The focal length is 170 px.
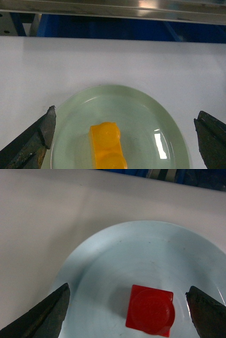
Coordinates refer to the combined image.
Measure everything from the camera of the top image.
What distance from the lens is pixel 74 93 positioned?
0.821ft

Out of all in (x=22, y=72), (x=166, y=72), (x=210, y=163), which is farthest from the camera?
(x=166, y=72)

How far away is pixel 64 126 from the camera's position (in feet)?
0.725

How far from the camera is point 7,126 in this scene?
21.3 cm

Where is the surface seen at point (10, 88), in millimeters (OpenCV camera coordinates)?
(-143, 5, 238)

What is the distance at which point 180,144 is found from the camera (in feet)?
0.762

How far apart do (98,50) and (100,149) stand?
0.592 feet

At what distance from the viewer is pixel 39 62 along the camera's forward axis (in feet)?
0.873

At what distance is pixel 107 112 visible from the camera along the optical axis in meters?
0.243

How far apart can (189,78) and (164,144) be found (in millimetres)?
134

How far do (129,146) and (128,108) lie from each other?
0.053 metres

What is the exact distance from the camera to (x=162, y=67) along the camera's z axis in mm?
311

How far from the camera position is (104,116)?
0.785 ft

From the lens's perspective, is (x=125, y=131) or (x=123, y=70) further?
(x=123, y=70)

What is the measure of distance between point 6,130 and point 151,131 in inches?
7.47

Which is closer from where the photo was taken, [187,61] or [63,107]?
[63,107]

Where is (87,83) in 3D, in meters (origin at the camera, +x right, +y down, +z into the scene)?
(-0.040, -0.001, 0.263)
